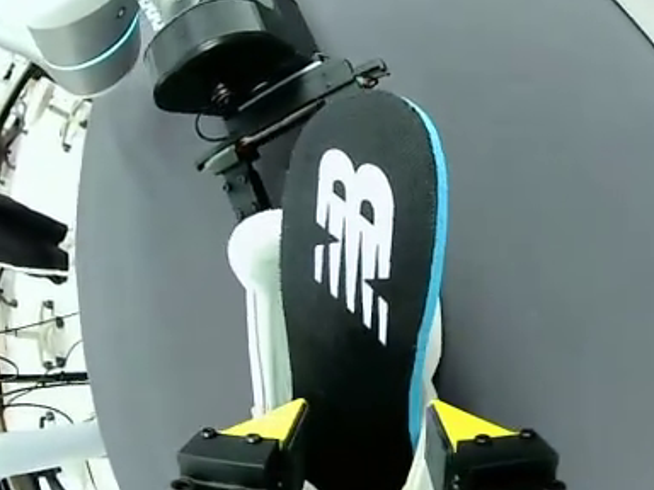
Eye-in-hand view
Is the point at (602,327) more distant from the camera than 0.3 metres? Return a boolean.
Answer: False
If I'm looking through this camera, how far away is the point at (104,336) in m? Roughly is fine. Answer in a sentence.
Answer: The point at (104,336) has a depth from the camera of 0.33 metres.
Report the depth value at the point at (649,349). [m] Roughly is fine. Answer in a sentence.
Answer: From the look of it, the point at (649,349) is 0.15 metres from the camera.
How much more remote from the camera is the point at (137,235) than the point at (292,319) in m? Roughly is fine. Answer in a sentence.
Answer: Along the depth axis, the point at (137,235) lies beyond the point at (292,319) by 0.21 metres.
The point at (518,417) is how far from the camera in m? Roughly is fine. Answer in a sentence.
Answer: The image puts the point at (518,417) at a depth of 0.18 metres.
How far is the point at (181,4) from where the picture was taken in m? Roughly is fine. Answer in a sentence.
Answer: From the viewpoint of this photo, the point at (181,4) is 0.18 metres away.
